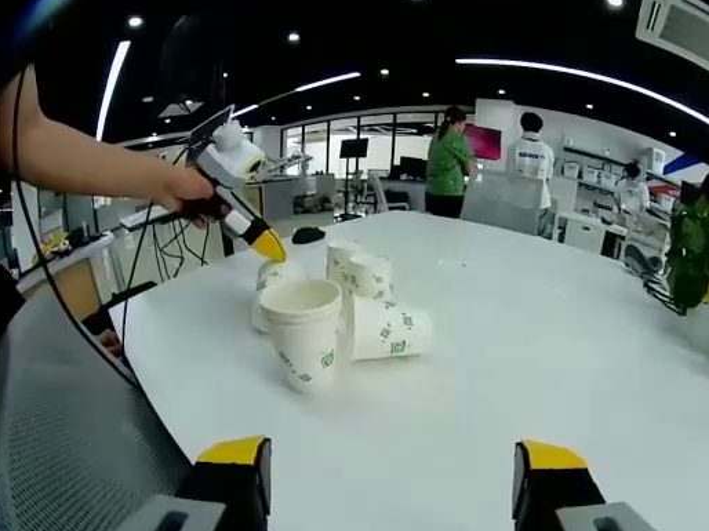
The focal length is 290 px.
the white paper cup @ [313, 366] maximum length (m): 0.106
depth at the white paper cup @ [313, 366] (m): 0.255
